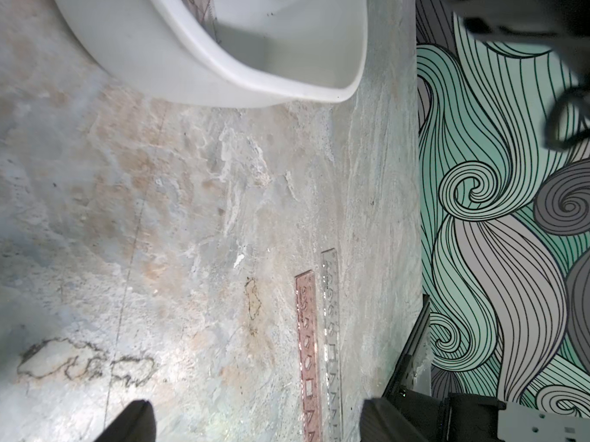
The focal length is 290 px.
### Tell me the along-axis distance from the gripper's tips to the ruler at (x=328, y=257). Report lengths in centimeters.
roughly 19.2cm

### Is the target, the ruler at (x=328, y=257), left or right of where the fingers are?
right

